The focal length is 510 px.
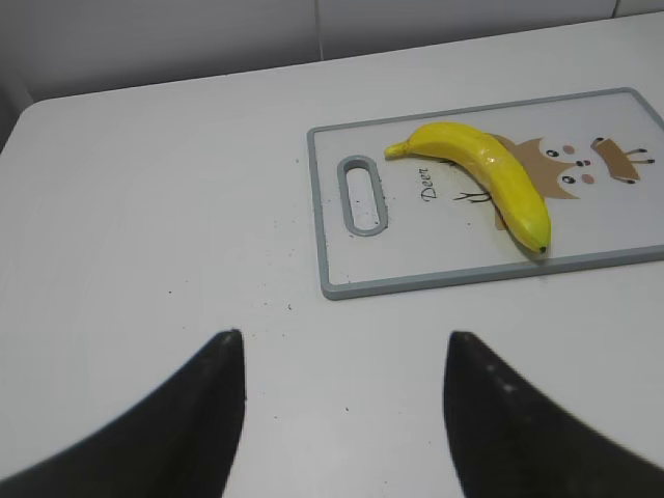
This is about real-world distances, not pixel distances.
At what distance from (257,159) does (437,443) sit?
13.07 inches

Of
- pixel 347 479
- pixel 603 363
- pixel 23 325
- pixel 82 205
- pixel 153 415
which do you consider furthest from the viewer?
pixel 82 205

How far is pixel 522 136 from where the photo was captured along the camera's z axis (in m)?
0.521

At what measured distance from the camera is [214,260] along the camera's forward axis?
45.1 cm

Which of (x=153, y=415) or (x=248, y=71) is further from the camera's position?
(x=248, y=71)

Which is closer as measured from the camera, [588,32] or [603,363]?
[603,363]

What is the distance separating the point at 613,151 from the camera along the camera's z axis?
494mm

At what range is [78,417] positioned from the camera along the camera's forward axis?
0.366 m

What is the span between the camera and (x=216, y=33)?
66.0 cm

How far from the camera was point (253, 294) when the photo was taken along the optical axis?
424 millimetres

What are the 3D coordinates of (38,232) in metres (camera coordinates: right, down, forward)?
(-0.281, 0.002, 0.494)

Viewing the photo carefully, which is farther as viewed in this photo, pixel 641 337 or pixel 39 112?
pixel 39 112

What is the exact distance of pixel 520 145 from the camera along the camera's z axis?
0.511 metres

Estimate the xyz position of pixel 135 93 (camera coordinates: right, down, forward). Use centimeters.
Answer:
(-24.8, -17.2, 64.6)

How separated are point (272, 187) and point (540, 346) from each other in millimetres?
281

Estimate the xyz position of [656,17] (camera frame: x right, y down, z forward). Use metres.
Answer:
(0.419, -0.277, 0.665)

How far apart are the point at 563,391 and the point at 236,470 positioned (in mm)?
224

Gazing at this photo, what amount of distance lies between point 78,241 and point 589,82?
1.855 ft

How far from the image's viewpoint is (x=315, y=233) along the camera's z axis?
18.13 inches

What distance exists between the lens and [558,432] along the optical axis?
77mm

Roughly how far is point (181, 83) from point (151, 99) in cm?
4.4

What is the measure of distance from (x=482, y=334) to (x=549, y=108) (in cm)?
29.0

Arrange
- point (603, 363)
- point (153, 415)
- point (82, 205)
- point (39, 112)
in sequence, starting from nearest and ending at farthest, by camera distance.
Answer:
point (153, 415), point (603, 363), point (82, 205), point (39, 112)
